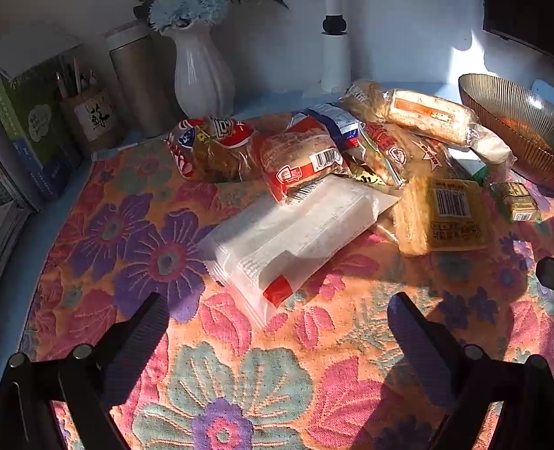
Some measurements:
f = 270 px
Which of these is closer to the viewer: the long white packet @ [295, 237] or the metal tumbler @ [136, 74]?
long white packet
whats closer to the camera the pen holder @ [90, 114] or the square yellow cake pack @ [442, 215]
square yellow cake pack
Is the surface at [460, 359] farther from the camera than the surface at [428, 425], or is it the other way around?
surface at [428, 425]
